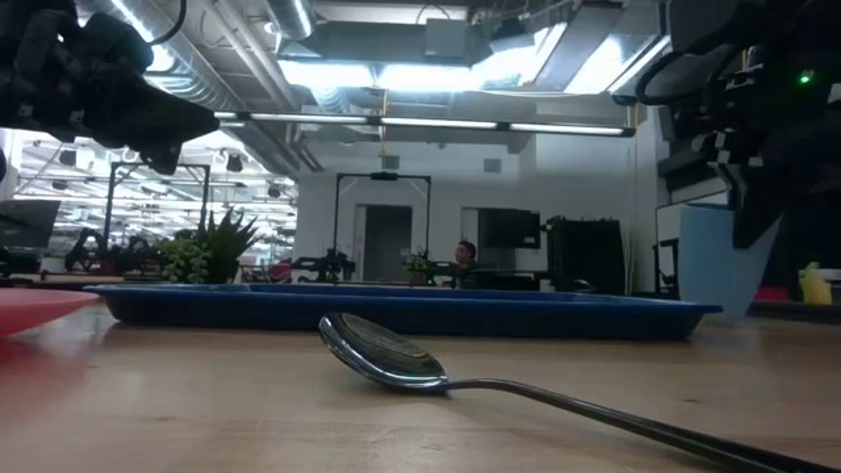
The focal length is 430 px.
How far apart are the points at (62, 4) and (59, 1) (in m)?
0.004
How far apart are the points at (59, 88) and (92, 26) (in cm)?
11.1
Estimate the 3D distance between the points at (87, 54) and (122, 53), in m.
0.03
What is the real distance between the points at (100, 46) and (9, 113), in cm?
9.3
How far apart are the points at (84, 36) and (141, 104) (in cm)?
6.0
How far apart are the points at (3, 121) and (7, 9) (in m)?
0.09
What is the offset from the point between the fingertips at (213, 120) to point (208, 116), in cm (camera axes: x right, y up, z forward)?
0.0, 0.1, -0.9
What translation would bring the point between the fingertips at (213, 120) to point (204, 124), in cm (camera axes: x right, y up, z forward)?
-1.0, -0.3, 0.3
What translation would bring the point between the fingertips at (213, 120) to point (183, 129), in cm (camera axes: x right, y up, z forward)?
-2.9, -0.8, 0.3
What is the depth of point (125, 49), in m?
0.40
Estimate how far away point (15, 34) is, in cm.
36.7
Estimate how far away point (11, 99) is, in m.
0.36
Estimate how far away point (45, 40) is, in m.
0.30
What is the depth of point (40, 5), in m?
0.38
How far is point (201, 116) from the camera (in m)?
0.38
